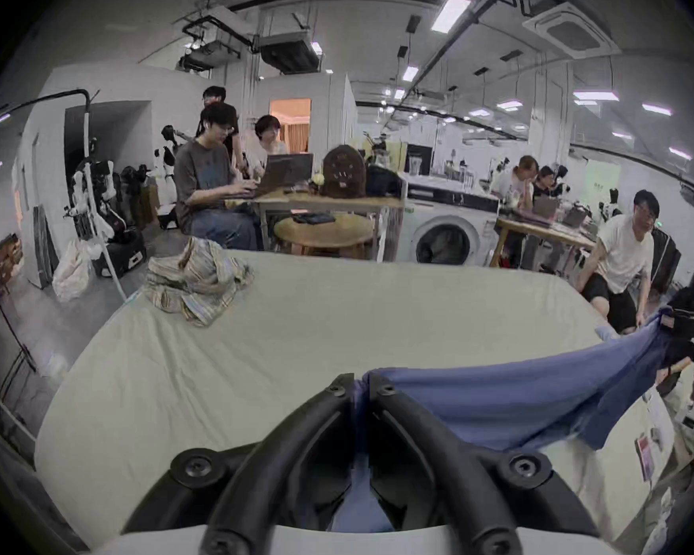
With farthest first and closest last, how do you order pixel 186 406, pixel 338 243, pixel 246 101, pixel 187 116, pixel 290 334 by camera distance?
pixel 246 101 → pixel 187 116 → pixel 338 243 → pixel 290 334 → pixel 186 406

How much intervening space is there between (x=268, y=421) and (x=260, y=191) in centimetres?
108.2

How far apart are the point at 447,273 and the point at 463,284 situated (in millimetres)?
92

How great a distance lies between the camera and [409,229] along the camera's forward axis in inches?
47.53

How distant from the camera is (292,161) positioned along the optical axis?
1205mm

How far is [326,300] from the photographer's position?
0.656 m

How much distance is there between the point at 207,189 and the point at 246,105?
16.074 ft

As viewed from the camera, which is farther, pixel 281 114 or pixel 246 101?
pixel 281 114

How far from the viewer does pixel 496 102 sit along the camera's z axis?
191.54 inches

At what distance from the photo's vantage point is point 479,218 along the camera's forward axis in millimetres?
1123

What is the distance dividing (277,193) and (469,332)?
1.141m

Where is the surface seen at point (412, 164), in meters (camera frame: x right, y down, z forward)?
(2.060, -3.605, 6.369)

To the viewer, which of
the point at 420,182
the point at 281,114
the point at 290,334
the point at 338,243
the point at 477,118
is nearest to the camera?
the point at 290,334

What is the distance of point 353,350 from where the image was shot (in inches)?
19.57

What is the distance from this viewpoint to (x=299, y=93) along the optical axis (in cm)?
434.3

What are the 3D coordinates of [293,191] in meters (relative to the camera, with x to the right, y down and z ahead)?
(-0.305, -0.489, 1.198)

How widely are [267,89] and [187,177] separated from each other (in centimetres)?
533.3

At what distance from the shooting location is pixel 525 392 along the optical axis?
0.412 ft

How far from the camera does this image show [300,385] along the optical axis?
1.343 feet

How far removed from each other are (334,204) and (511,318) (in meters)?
0.971

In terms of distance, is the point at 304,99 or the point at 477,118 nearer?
the point at 304,99

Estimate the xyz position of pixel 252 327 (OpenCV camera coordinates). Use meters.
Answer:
(-0.240, 0.128, 0.533)

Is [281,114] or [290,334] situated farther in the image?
[281,114]
